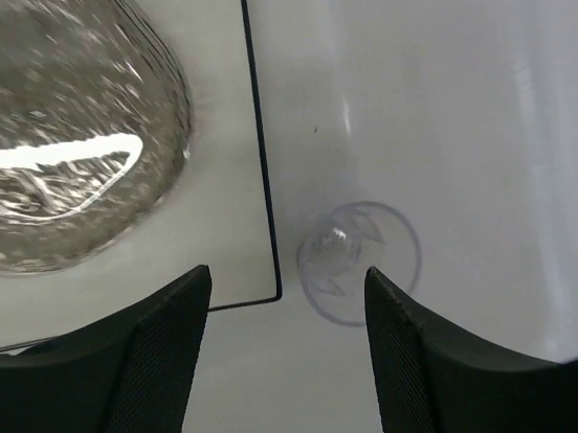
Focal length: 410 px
Comparing the spot at pixel (96,49) and the spot at pixel (466,109), the smaller distance from the camera belongs to the spot at pixel (96,49).
Comparing the spot at pixel (7,122) and the spot at pixel (439,173), the smaller distance from the camera belongs to the spot at pixel (7,122).
Comparing the spot at pixel (403,322) and the spot at pixel (105,57), the smaller distance from the camera belongs to the spot at pixel (403,322).
The distance between the lens and the spot at pixel (572,261) is 31.8 cm.
The vector from the spot at pixel (466,109) to the spot at pixel (96,49) has a length of 22.9 cm.
The spot at pixel (7,122) and the spot at pixel (105,57) are 5.6 cm apart.
